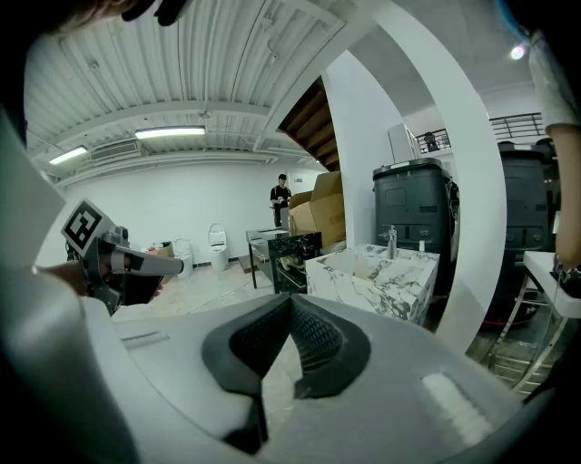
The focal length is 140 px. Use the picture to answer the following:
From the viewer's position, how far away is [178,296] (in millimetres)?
1573

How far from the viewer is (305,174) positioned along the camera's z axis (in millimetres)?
3902

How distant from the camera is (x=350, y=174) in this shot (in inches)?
42.45

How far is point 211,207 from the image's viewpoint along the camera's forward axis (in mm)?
2883

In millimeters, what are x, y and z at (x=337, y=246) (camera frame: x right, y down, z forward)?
(488, 190, 1402)

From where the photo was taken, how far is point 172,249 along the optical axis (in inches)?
93.39

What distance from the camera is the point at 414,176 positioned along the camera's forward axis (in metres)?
0.689

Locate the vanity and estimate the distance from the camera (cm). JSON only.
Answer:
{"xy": [384, 279], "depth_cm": 59.7}

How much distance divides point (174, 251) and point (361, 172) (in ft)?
11.598

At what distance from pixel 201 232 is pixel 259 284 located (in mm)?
1902

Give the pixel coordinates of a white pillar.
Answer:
(479, 209)

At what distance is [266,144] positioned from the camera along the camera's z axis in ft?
9.179

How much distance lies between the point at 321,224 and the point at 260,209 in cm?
243.5

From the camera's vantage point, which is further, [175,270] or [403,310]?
[403,310]

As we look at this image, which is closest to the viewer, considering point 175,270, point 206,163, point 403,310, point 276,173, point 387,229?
point 175,270

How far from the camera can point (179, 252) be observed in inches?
95.99

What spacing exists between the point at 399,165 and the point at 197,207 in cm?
349.6

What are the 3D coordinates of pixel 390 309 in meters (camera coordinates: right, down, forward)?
(0.251, 0.203, 0.271)

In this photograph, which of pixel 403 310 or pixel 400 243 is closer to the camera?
pixel 403 310
